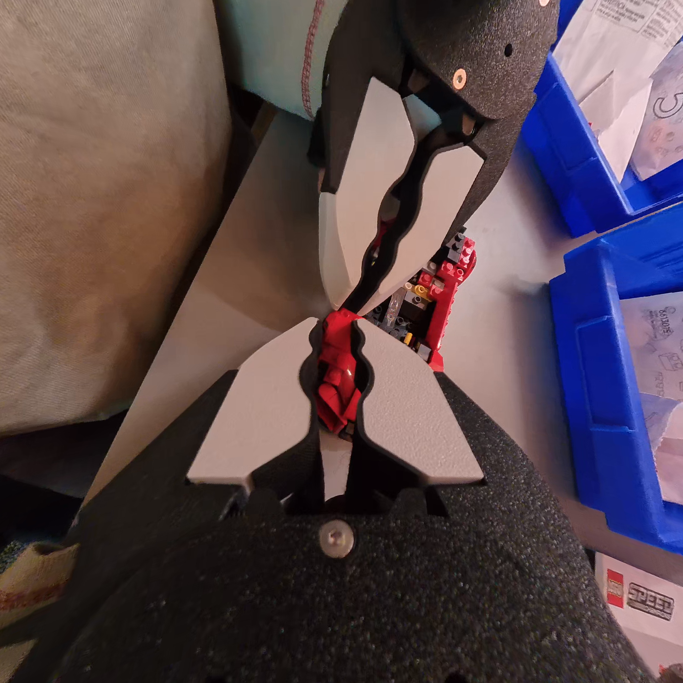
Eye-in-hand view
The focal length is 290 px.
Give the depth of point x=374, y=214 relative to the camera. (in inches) Roughly 4.9 inches
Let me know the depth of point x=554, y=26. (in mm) Roughly 112 millimetres
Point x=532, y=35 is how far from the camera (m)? Roughly 0.111 metres
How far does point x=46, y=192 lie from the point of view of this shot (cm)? Roughly 11.1 centimetres
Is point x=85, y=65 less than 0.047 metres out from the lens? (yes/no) No
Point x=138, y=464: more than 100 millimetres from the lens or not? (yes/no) No
